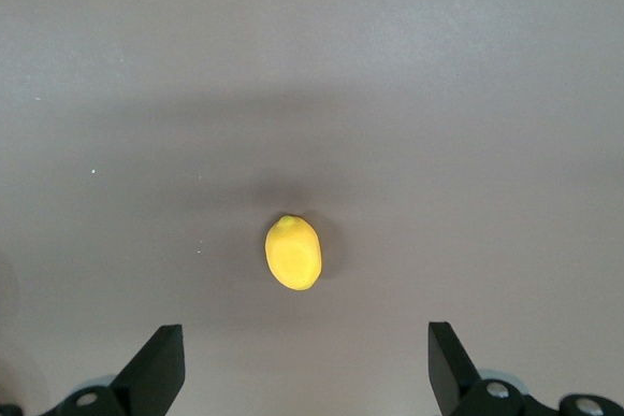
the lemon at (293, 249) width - 2.4 inches.
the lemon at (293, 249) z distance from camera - 18.0 inches.
